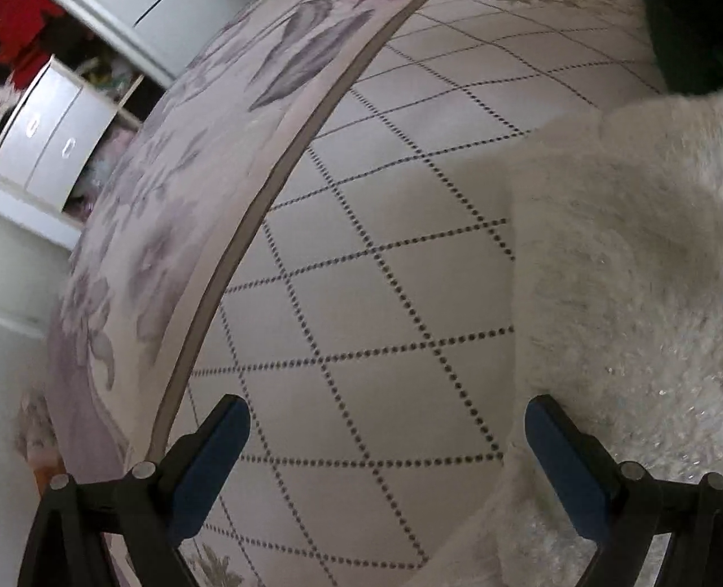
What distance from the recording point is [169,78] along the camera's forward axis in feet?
3.288

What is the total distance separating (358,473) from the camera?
0.165m

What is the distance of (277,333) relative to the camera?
0.219 m

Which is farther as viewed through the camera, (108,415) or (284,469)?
(108,415)

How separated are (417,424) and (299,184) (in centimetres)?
18.9

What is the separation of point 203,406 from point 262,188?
17.9 centimetres

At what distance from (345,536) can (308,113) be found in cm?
32.4

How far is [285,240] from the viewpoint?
242 millimetres

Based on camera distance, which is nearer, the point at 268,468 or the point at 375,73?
the point at 268,468

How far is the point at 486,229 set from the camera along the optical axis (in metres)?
0.178

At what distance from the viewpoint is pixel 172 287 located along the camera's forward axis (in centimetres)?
30.1

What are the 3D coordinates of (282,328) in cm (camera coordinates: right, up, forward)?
(-5.0, -2.2, 21.8)

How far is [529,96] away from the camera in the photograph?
0.642 ft

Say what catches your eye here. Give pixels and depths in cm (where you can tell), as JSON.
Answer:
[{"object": "fluffy white garment", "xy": [665, 310]}, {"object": "quilted dotted-grid cover", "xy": [383, 264], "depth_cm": 19.9}]

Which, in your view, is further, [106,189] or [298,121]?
[106,189]

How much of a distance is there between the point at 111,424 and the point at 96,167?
48.10 inches

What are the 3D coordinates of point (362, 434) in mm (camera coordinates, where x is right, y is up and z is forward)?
(0, -73, 172)

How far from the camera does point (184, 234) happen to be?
12.59 inches
